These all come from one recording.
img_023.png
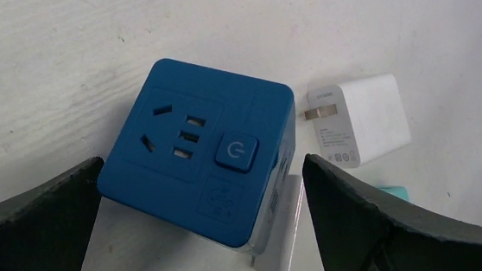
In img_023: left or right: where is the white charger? Right
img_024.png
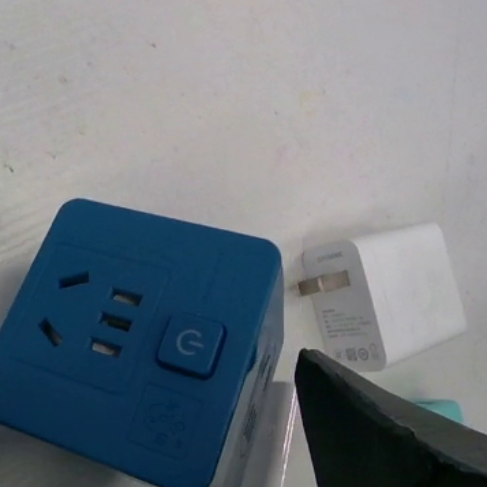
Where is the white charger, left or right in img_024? Right
